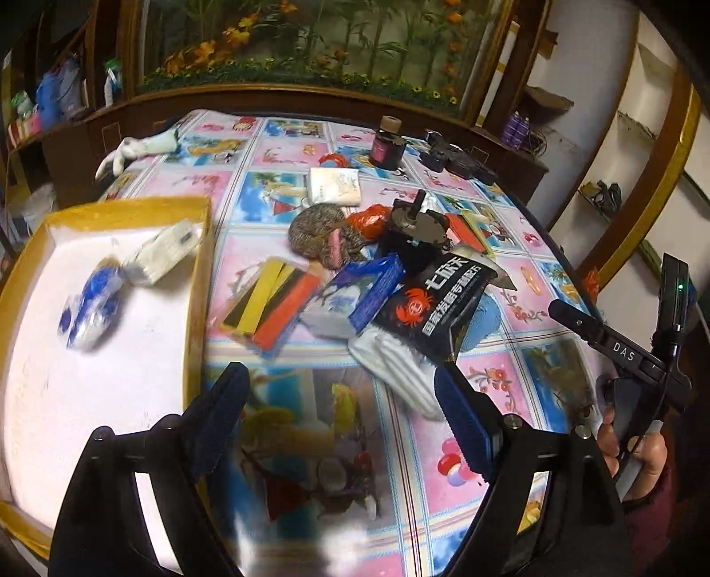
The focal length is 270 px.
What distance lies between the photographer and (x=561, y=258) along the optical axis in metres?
0.394

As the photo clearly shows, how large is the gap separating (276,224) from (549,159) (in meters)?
1.792

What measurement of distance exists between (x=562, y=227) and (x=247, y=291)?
150.7cm

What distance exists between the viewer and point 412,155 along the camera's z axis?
1.708ft

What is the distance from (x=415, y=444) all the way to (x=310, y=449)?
0.073m

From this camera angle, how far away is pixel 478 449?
0.067 meters

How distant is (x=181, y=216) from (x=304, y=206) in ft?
0.477

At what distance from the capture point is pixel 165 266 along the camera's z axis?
163mm

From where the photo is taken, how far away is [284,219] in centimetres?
29.2

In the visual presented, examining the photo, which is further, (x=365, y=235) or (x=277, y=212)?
(x=277, y=212)

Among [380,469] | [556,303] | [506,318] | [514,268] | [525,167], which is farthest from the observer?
[525,167]

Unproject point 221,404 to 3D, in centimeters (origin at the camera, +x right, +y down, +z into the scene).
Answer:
(-4.1, 3.8, 8.1)

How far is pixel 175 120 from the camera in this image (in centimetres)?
45.5

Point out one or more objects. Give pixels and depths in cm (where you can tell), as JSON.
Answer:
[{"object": "yellow-rimmed tray", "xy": [197, 283], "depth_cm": 17.6}, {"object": "white tissue pack", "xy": [167, 250], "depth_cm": 16.3}, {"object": "blue wrapped pack", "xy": [88, 315]}, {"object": "white gloves", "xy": [396, 369], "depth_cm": 17.5}]

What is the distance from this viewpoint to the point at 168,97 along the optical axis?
82.8 cm

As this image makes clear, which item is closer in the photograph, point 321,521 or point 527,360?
point 321,521

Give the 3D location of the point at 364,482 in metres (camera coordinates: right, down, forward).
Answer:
(0.015, 0.122, 0.145)

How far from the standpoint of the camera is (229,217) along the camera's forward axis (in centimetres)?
27.9
